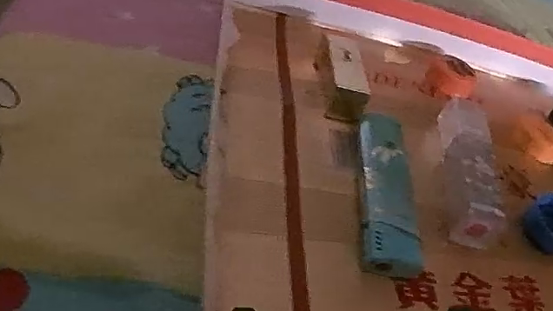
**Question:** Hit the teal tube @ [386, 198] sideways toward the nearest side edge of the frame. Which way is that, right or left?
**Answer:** right

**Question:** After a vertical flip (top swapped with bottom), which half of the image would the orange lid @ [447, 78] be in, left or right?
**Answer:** right

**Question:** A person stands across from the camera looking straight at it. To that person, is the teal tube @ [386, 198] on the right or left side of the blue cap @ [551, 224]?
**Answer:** right

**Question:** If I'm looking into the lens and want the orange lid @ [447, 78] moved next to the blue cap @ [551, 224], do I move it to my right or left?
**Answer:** left

